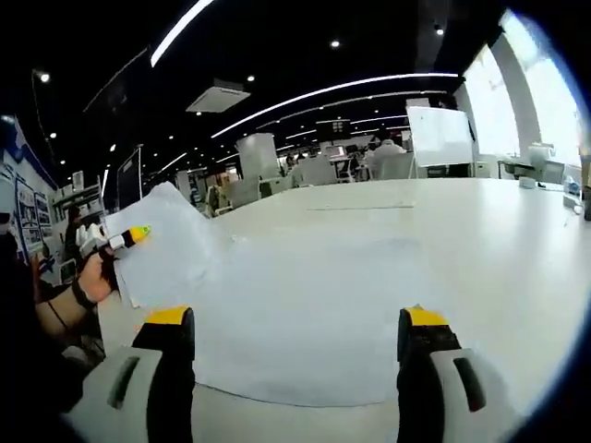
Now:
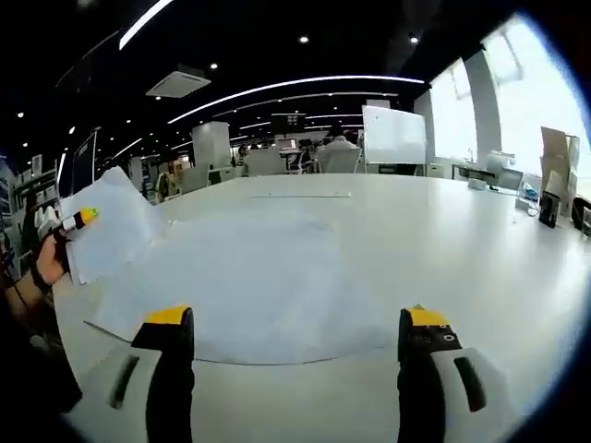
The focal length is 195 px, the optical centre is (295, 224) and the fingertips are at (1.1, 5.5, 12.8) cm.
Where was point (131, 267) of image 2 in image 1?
[190, 289]
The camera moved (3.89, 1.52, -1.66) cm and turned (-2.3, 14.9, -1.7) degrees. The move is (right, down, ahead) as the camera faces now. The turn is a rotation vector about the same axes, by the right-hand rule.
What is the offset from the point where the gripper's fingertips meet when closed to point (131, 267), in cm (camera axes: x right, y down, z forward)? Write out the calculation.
Match in image 1: (190, 289)
Lens distortion: too large to triangulate
Estimated depth ≈ 20.8 cm
Right of the camera ≈ -24.5 cm
Down from the camera ≈ 6.4 cm
From the fingertips = (right, down, depth) - fingertips = (-24.5, 6.4, 20.8) - (1.1, 5.5, 12.8) = (-25.6, 0.9, 8.0) cm
Between the fingers? no
